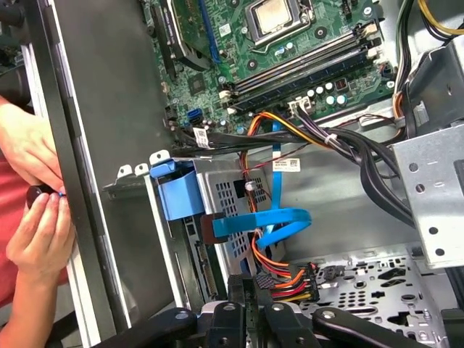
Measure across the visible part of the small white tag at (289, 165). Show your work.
Actual span ≈ 2.5 cm
Edge pixels: (272, 165), (299, 165)
Span in pixels = 299 - 272 = 27 px
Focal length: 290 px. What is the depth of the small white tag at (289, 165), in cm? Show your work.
Distance from the camera = focal length × actual span / span in pixels = 290 × 2.5 / 27 = 26.9 cm
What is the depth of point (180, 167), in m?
0.21
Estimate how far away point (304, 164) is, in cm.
32.2
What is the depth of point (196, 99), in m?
0.35
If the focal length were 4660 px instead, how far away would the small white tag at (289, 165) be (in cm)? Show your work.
Distance from the camera = focal length × actual span / span in pixels = 4660 × 2.5 / 27 = 431.5 cm
